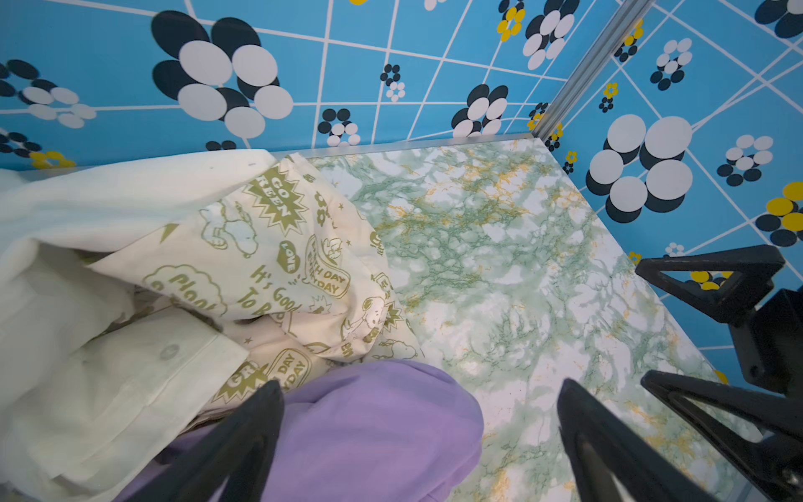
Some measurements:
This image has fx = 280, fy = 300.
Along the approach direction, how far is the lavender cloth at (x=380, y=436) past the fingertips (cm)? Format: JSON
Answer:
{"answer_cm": 8.7}
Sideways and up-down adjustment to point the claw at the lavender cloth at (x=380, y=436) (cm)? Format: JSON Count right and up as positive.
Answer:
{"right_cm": -2.9, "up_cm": -17.3}
